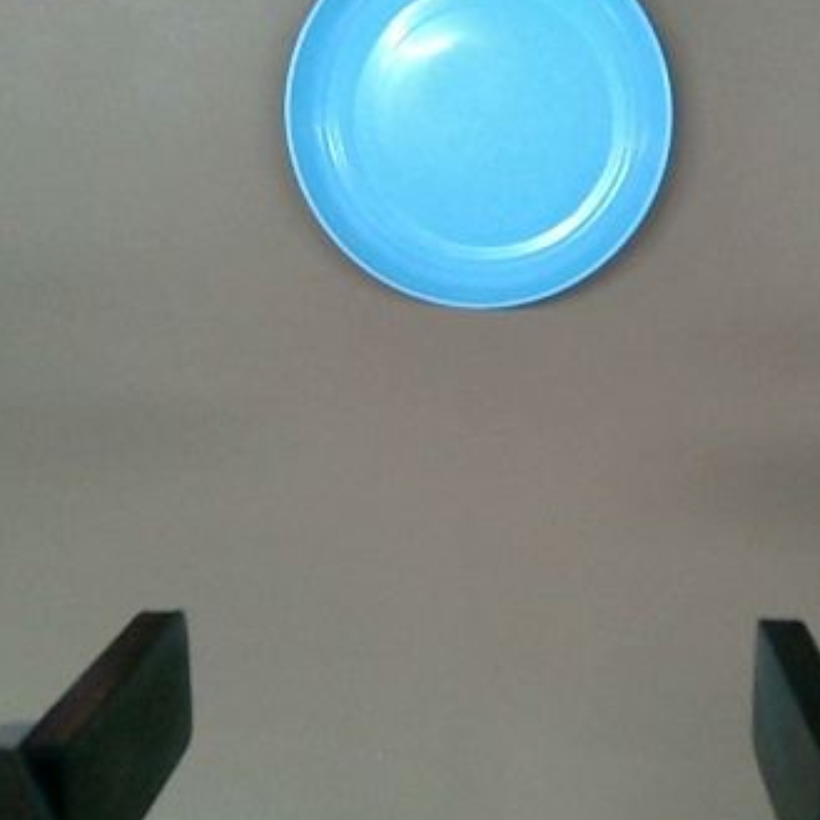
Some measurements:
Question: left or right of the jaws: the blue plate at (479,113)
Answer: left

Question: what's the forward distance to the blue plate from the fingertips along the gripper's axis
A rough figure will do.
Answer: 365 millimeters

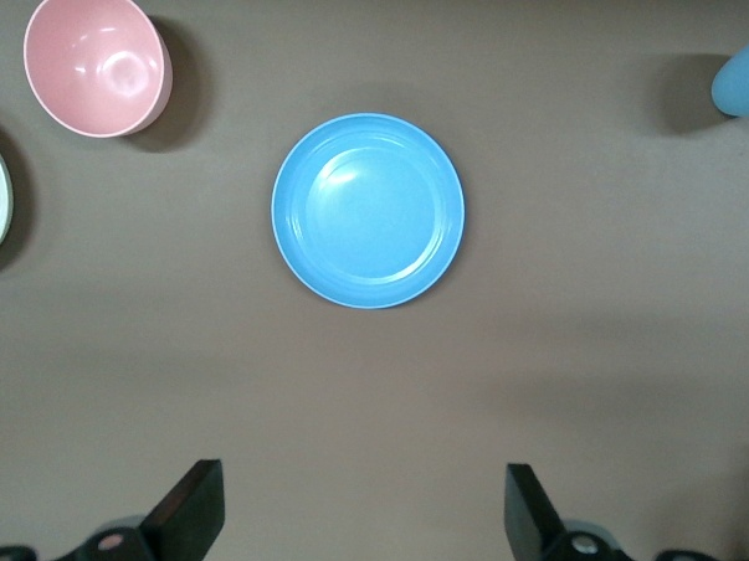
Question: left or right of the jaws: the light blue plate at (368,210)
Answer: left

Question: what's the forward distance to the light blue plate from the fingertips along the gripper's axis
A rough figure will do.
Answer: 365 millimeters

